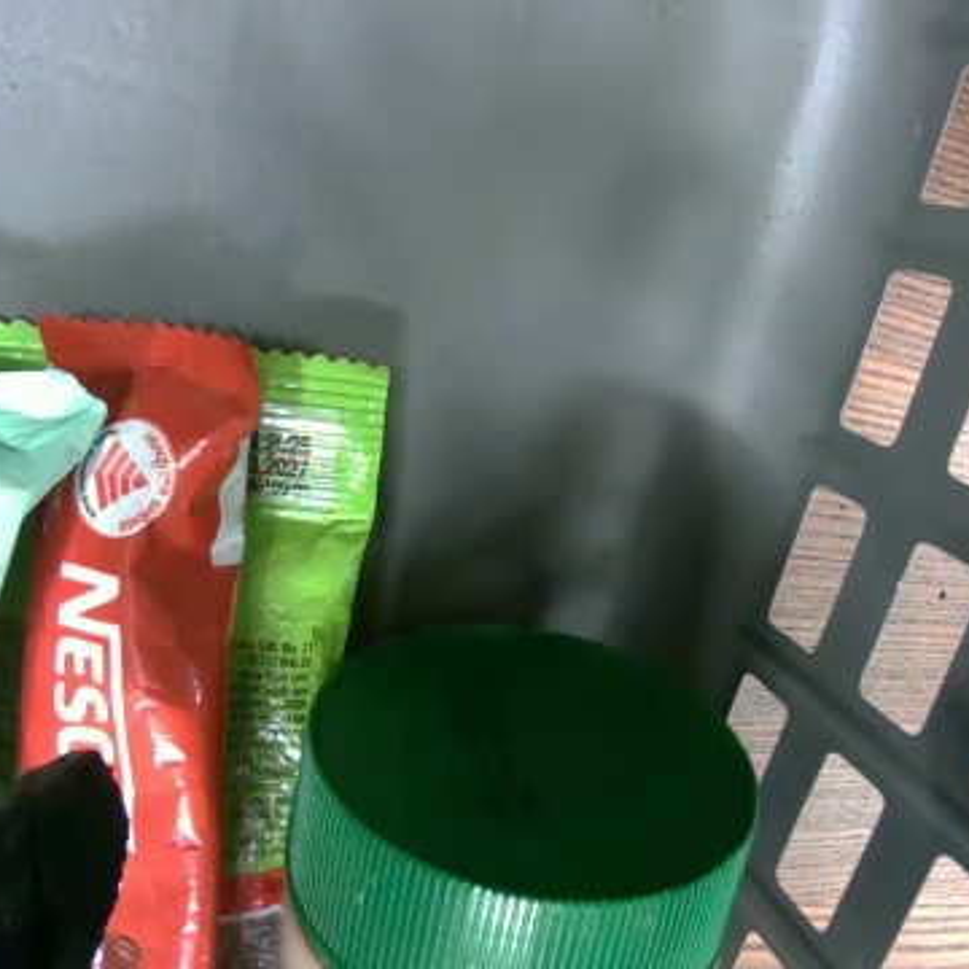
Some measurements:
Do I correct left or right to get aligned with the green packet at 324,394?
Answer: Left.
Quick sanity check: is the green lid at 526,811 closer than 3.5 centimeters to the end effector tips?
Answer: Yes.
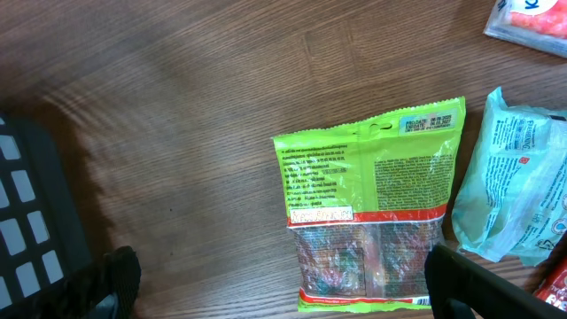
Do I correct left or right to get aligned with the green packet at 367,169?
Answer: Right.
